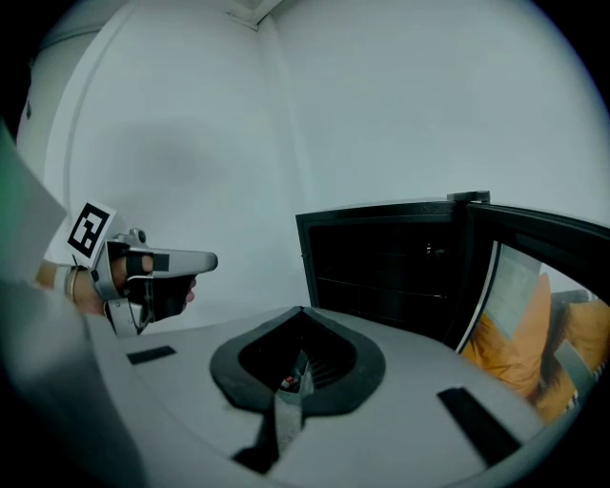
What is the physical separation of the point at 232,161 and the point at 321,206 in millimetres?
470

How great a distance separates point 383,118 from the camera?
1.368 ft

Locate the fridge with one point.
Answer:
(382, 267)

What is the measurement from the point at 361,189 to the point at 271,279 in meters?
0.61

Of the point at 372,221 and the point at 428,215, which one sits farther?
the point at 372,221

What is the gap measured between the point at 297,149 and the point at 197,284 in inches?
29.27

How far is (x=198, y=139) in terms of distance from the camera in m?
0.43

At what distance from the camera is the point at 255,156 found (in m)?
0.64

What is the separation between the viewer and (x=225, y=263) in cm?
54.9

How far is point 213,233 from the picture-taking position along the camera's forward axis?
0.51 meters

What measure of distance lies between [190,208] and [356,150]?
0.69 metres

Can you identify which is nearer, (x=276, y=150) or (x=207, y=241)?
(x=207, y=241)

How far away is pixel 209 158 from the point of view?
475 millimetres

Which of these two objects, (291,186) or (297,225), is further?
(291,186)

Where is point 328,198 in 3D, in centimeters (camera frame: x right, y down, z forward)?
(11.5, -19.5, 67.6)

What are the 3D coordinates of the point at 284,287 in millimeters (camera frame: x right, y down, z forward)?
(-114, 276, 793)

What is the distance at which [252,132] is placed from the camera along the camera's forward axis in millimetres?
611

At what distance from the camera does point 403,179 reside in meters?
0.46
